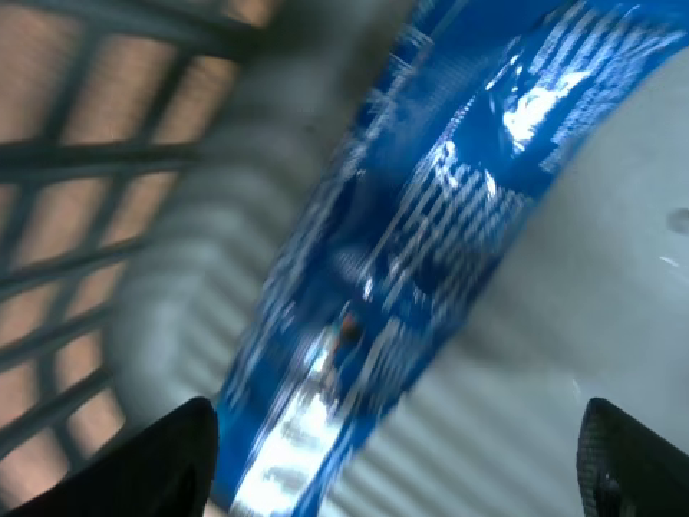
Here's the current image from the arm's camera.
Point (32, 487) from point (68, 244), distance? Report lengths in cm. about 8.7 cm
Compare the depth of point (38, 264) and point (59, 45); which is closer to the camera? point (59, 45)
Is it point (68, 244) or point (32, 487) that's closer to the camera? point (68, 244)
What's the range from the camera to point (554, 379)? Report lengths in cm. about 14.1 cm
Range to point (116, 302)? Report lengths in cm. about 17.0 cm
